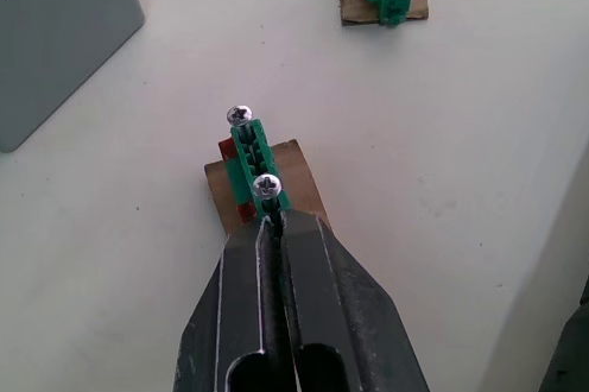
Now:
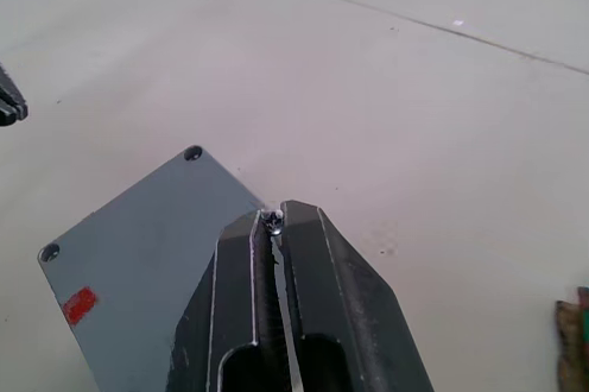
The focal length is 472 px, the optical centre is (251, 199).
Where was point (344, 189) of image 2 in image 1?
out of view
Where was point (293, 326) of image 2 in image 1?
on the gripper
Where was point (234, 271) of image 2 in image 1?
on the gripper
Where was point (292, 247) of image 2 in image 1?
on the gripper
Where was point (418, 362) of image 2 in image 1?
on the gripper
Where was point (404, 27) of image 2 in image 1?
out of view
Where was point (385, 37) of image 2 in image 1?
out of view
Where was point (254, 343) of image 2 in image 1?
on the gripper
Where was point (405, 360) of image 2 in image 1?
on the gripper
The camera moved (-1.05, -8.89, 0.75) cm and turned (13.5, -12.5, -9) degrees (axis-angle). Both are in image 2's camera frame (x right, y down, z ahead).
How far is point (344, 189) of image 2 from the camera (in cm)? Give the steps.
In image 1: out of view, so can't triangulate
Estimated depth ≈ 20.4 cm
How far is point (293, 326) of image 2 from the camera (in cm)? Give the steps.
In image 1: it moves with the camera, so can't triangulate
Estimated depth ≈ 6.6 cm
